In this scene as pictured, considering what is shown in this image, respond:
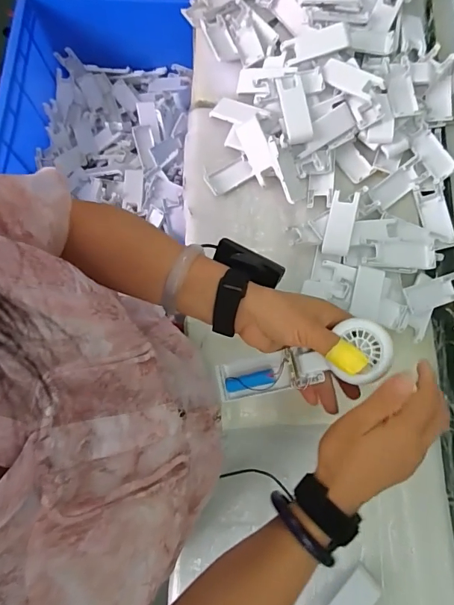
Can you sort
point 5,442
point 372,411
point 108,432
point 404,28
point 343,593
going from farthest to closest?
point 404,28
point 343,593
point 372,411
point 108,432
point 5,442

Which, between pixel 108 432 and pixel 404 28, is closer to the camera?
pixel 108 432

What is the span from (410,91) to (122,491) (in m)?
0.671

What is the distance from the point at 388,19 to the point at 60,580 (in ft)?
2.704

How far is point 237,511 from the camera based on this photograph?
1.848 ft

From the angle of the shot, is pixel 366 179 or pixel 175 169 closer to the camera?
pixel 366 179

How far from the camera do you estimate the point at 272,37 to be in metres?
0.682

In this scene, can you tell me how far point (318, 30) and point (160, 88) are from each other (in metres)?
0.441

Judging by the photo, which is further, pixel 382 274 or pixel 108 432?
pixel 382 274

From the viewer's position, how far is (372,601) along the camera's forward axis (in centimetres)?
51.1

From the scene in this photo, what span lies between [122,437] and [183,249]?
179mm

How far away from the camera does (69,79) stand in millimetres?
937

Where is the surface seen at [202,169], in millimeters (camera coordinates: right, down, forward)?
(-38, -209, 653)

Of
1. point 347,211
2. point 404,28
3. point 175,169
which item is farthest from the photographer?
point 175,169

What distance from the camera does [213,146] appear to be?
660 millimetres

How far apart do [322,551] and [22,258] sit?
0.313 metres

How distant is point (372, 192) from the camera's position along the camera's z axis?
63.0 centimetres

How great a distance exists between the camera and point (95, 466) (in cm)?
28.1

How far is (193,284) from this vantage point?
389 millimetres

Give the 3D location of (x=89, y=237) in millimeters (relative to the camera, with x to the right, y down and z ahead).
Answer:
(-125, -60, 381)

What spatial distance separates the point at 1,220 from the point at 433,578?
62.5cm

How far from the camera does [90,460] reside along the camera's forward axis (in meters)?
0.278

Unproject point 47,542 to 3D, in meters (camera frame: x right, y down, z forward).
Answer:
(-0.106, 0.142, 0.246)
